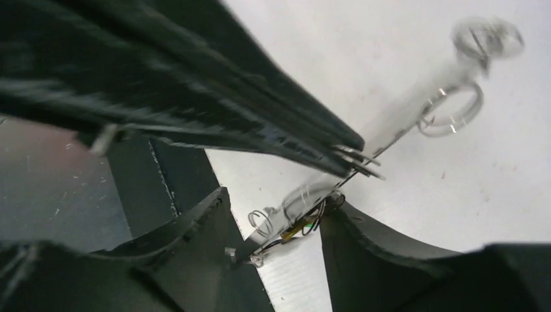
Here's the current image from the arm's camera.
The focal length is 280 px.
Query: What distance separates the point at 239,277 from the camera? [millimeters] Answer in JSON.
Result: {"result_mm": 299}
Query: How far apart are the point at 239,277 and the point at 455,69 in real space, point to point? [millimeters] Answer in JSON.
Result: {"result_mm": 317}
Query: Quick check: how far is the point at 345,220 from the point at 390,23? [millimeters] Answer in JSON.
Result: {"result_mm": 303}
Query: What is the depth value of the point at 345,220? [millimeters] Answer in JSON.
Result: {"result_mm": 96}
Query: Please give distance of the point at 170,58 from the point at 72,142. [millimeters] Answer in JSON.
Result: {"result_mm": 413}
